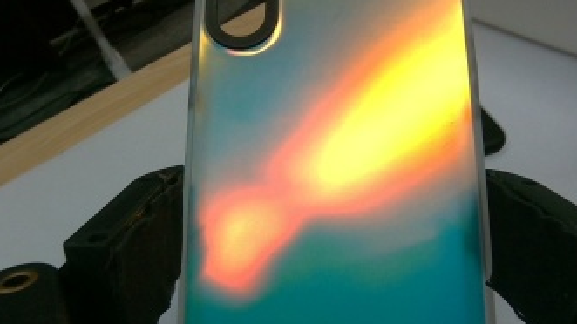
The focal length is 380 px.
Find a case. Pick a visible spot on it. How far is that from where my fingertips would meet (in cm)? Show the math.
Where the fingertips would meet: at (328, 203), depth: about 11.4 cm
Case: at (337, 185), depth: about 8.0 cm
Forward = object depth - fingertip depth = 8.0 - 11.4 = -3.4 cm
Right of the fingertips: about -0.1 cm
Down from the fingertips: about -0.6 cm
Total distance = sqrt(forward^2 + right^2 + down^2) = sqrt((-3.4)^2 + (-0.1)^2 + (-0.6)^2) = 3.5 cm
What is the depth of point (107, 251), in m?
0.065
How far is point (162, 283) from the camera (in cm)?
8.2
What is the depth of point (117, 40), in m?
1.771
